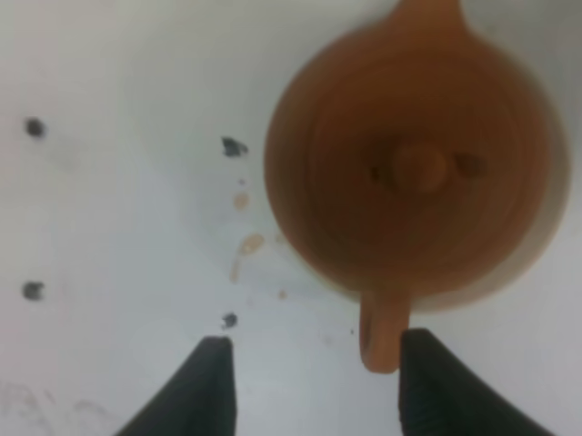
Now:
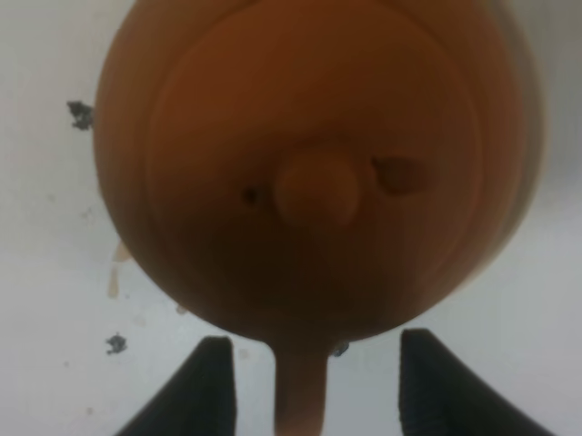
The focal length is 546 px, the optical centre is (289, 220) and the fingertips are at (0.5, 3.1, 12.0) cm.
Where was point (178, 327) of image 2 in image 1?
[279, 310]
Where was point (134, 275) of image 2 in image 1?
[250, 266]
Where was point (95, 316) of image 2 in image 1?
[216, 296]
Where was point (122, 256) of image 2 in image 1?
[244, 251]
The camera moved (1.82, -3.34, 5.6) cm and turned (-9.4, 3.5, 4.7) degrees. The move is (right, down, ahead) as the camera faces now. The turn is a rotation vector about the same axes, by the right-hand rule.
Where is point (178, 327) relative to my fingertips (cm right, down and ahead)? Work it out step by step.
In image 1: (279, 310)
Lens distortion: small
Without the rotation = (279, 310) rotated by (9.4, -3.5, -4.7) degrees = (250, 222)
Disparity in y = 222 - 327 = -105 px
Pixels from centre = 222 - 220 = 2 px
Depth = (focal length * move down - pixels from centre * move ahead) / disparity = (546 * (-3.34) - 2 * 5.6) / (-105) = (-1823.64 - 11.2) / (-105) = -1834.84 / (-105) = 17.5 cm
Right of the camera = (x - centre x) * depth / focal length = (178 - 289) * 17.5 / 546 = -3.6 cm
Down from the camera = (y - centre y) * depth / focal length = (327 - 220) * 17.5 / 546 = 3.4 cm
Offset = (right, down, depth) - fingertips = (-3.6, 3.4, 17.5) - (0.5, 3.1, 12.0) = (-4.1, 0.3, 5.5) cm
Between the fingers? no
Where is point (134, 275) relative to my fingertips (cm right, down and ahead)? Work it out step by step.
In image 1: (250, 266)
Lens distortion: small
Without the rotation = (250, 266) rotated by (9.4, -3.5, -4.7) degrees = (217, 181)
Disparity in y = 181 - 275 = -94 px
Pixels from centre = 181 - 220 = -39 px
Depth = (focal length * move down - pixels from centre * move ahead) / disparity = (546 * (-3.34) - (-39) * 5.6) / (-94) = (-1823.64 - (-218.4)) / (-94) = -1605.24 / (-94) = 17.1 cm
Right of the camera = (x - centre x) * depth / focal length = (134 - 289) * 17.1 / 546 = -4.9 cm
Down from the camera = (y - centre y) * depth / focal length = (275 - 220) * 17.1 / 546 = 1.7 cm
Offset = (right, down, depth) - fingertips = (-4.9, 1.7, 17.1) - (0.5, 3.1, 12.0) = (-5.4, -1.4, 5.1) cm
Between the fingers? no
